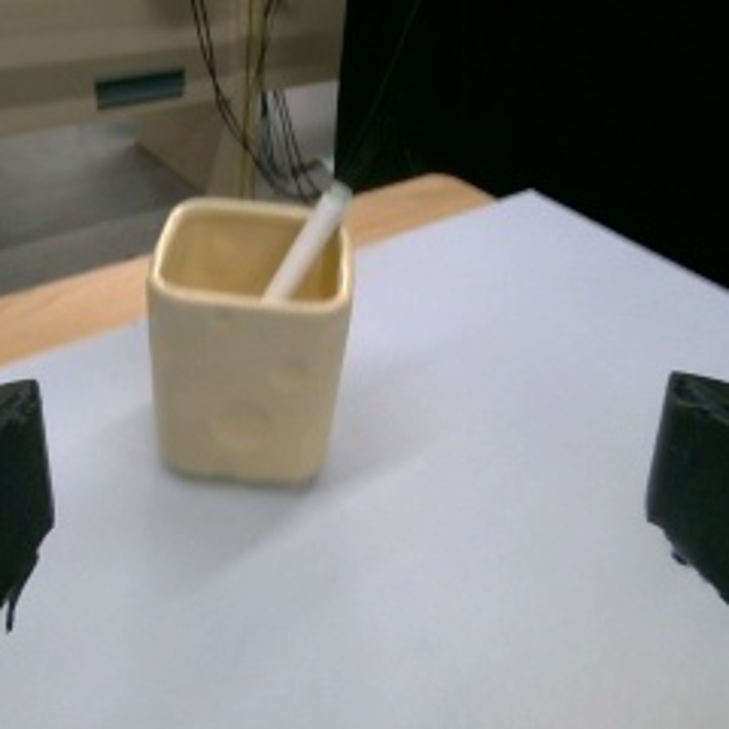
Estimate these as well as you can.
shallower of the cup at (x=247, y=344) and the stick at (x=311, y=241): cup
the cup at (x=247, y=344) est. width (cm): 7.9
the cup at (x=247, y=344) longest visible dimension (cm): 13.1
